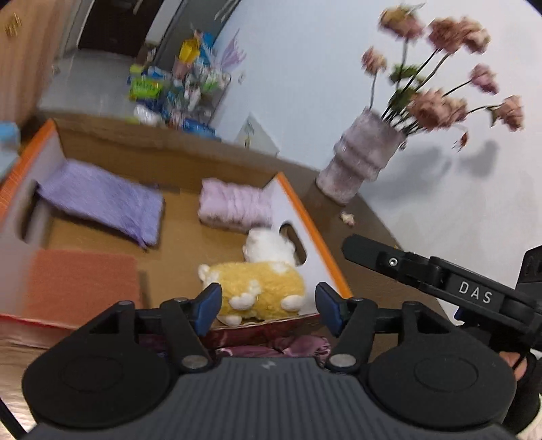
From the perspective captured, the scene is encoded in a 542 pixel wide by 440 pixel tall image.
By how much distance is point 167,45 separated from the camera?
201.6 cm

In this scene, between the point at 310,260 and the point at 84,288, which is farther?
the point at 310,260

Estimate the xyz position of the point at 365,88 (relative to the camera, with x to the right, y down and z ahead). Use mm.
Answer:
(364, -524, 813)

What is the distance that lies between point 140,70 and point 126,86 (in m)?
0.247

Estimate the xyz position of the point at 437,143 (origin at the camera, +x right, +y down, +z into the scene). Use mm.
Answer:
(487, -242, 591)

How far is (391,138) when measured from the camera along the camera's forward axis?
1.646ft

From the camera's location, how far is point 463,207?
1.738ft

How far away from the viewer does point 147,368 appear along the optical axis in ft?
0.169

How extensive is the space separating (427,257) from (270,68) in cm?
133.2

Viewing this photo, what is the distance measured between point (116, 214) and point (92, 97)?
247.5 centimetres

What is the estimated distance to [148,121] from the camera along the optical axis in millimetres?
1852

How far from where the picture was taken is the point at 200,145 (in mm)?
469

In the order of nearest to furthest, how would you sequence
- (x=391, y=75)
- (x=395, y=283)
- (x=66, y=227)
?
(x=66, y=227) < (x=391, y=75) < (x=395, y=283)

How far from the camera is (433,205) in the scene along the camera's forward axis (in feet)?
1.986

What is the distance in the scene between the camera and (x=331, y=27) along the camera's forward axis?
94.3 cm

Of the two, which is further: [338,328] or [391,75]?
[391,75]

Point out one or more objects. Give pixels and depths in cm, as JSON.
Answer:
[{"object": "purple cloth", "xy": [102, 199], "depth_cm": 21.5}, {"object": "dark purple fabric", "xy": [288, 346], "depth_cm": 21.2}, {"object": "orange-brown cloth", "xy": [81, 281], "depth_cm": 14.8}, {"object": "cardboard box", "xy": [304, 216], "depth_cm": 32.7}, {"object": "plush sheep", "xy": [260, 288], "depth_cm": 22.3}, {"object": "rolled lilac towel", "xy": [233, 206], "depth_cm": 31.8}]

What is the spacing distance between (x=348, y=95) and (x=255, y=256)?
34.79 inches
